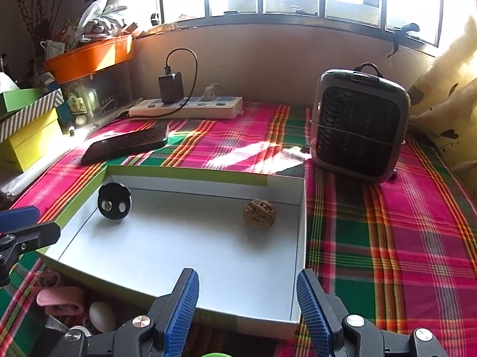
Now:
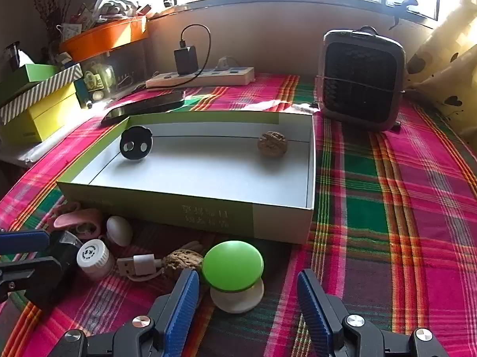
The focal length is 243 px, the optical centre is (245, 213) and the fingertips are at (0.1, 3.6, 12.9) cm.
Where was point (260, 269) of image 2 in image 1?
out of view
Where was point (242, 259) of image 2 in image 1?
out of view
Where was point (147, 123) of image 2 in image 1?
[126, 175]
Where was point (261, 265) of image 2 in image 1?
out of view
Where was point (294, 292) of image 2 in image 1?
out of view
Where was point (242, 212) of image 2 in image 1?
[226, 319]
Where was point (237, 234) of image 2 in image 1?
[220, 328]
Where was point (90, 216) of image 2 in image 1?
[72, 296]
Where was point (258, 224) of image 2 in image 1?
[243, 326]
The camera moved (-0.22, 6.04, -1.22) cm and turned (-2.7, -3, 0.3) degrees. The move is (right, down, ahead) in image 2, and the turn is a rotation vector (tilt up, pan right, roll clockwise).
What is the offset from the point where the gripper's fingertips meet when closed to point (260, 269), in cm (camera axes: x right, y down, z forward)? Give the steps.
In image 1: out of view, so can't triangulate
Depth ≈ 12.5 cm
Right of the camera = (x − centre x) × depth ÷ focal length = (260 − 245) × 12.5 ÷ 243 = 0.8 cm
Down from the camera = (y − centre y) × depth ÷ focal length = (269 − 213) × 12.5 ÷ 243 = 2.9 cm
Offset = (right, down, depth) − fingertips = (0.8, 2.9, 12.5) − (0.1, 3.6, 12.9) = (0.7, -0.7, -0.4) cm
If I closed now, would that point be between the fingertips? yes
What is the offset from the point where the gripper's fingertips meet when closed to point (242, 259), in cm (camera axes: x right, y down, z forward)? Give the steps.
In image 1: out of view, so can't triangulate
Depth ≈ 13.1 cm
Right of the camera = (x − centre x) × depth ÷ focal length = (242 − 245) × 13.1 ÷ 243 = -0.2 cm
Down from the camera = (y − centre y) × depth ÷ focal length = (259 − 213) × 13.1 ÷ 243 = 2.5 cm
Offset = (right, down, depth) − fingertips = (-0.2, 2.5, 13.1) − (0.1, 3.6, 12.9) = (-0.3, -1.1, 0.2) cm
If I closed now, would that point be between the fingertips? maybe
